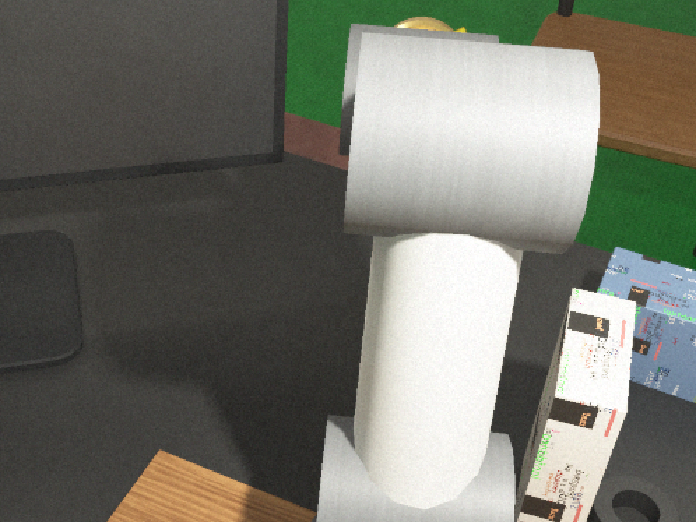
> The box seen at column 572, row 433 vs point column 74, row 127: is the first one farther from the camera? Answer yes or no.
no
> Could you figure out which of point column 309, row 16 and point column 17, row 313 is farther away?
point column 309, row 16
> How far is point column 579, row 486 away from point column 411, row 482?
12.6 centimetres
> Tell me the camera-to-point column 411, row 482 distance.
52.5 centimetres
